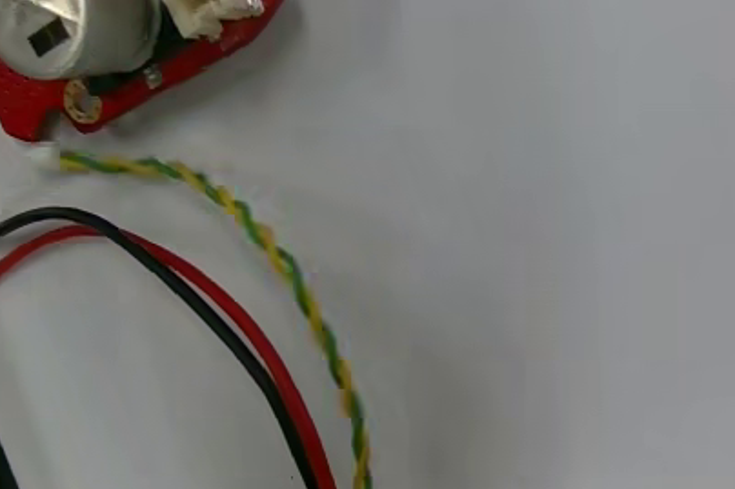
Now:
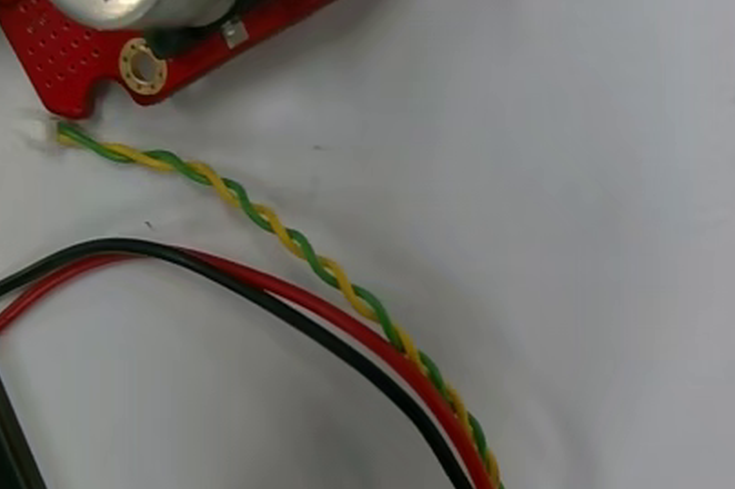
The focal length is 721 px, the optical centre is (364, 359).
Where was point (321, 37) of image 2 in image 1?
[230, 80]
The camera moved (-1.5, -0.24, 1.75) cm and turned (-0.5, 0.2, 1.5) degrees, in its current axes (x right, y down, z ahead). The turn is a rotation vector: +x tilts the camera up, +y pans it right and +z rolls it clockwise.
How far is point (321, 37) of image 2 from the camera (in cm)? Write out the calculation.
Same point in image 1: (230, 80)
Lens distortion: small
Without the rotation = (230, 80) rotated by (0.5, -0.2, -1.5) degrees = (220, 76)
Shift in x = 220 − 321 = -101 px
Pixels from centre = 220 − 364 = -144 px
Depth = (focal length × move right − pixels from centre × move ahead) ÷ shift = (721 × (-1.5) − (-144) × 1.75) ÷ (-101) = (-1081.5 − (-252)) ÷ (-101) = -829.5 ÷ (-101) = 8.2 cm
